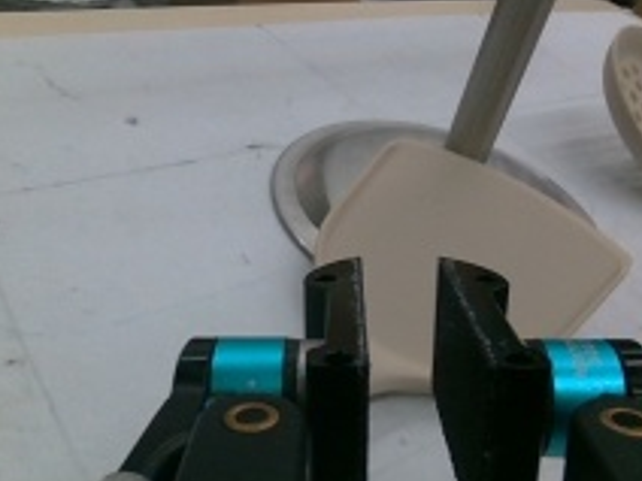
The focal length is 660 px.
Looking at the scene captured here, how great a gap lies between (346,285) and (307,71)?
0.30 meters

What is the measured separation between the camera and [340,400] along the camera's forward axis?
77 millimetres

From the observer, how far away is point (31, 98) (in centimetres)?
29.8

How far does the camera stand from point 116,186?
0.851ft

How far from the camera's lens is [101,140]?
283mm

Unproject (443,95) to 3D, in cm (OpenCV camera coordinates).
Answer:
(7.2, -8.5, 39.0)

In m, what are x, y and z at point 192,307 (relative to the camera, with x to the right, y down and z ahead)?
(-0.042, 0.022, 0.215)

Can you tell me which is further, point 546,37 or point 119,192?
point 546,37

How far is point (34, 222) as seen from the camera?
0.23 m

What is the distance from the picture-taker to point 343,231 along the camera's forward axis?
23.9 centimetres

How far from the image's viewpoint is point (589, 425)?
66 millimetres

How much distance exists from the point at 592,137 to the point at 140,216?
0.27m

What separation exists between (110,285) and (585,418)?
0.18 m

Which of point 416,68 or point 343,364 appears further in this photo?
point 416,68

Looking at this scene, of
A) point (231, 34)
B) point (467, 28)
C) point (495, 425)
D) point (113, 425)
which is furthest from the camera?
point (467, 28)

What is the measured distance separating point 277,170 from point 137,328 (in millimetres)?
106

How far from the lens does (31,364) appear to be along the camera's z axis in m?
0.18

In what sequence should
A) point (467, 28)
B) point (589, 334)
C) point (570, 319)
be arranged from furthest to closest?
point (467, 28) > point (589, 334) > point (570, 319)

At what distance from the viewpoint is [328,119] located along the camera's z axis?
0.34 metres

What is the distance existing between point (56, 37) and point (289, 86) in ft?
0.40

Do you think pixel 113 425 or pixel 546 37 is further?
pixel 546 37

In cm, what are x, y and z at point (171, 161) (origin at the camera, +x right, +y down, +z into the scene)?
(-6.2, -3.3, 28.0)
